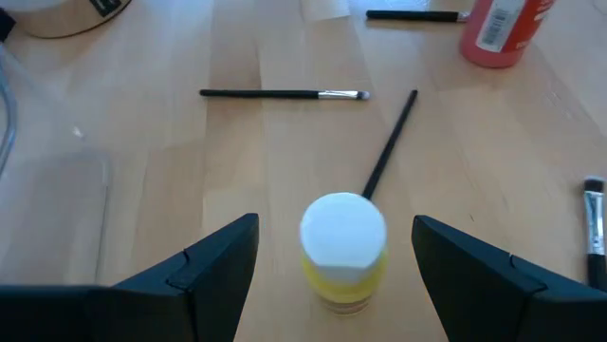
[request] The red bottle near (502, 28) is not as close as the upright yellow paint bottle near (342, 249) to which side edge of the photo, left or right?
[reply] left
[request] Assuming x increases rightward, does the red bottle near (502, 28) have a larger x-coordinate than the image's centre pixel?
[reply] yes
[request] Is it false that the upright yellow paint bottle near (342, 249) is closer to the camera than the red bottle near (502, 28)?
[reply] no
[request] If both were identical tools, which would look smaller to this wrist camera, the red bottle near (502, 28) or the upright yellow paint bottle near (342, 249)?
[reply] the red bottle
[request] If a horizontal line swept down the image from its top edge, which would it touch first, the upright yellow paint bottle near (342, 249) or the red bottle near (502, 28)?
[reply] the red bottle
